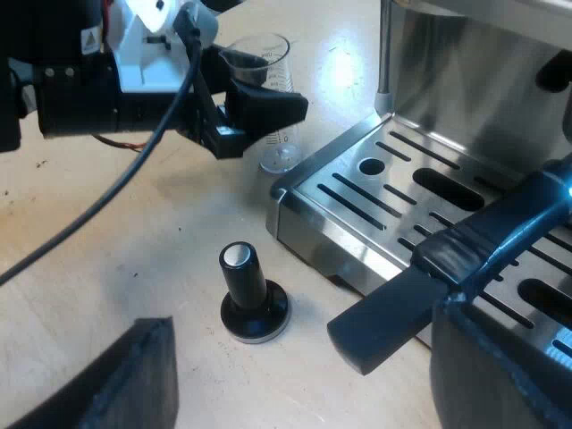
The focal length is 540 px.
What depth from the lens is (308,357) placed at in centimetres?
37.6

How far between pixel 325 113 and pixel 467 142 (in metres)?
0.188

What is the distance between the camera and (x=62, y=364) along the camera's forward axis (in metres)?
0.398

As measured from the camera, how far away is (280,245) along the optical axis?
0.447 metres

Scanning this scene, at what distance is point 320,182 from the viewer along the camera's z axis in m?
0.408

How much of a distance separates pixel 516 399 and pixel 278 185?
34.3cm

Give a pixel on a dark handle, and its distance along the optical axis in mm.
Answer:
(429,286), 213 mm

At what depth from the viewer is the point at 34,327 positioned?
16.70 inches

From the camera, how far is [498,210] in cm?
23.0

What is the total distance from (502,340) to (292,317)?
1.021ft

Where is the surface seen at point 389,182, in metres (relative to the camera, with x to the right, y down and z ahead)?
(0.070, -0.031, 0.400)

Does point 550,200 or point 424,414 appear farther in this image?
point 424,414

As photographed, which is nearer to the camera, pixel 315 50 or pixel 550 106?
pixel 550 106

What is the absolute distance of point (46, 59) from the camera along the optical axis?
316 mm

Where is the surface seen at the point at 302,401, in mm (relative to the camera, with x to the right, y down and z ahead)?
(6, 115, 355)

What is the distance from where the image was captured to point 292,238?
1.368 ft

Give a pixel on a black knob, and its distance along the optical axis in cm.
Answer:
(250, 295), 36.9 cm

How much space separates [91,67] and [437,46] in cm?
22.7
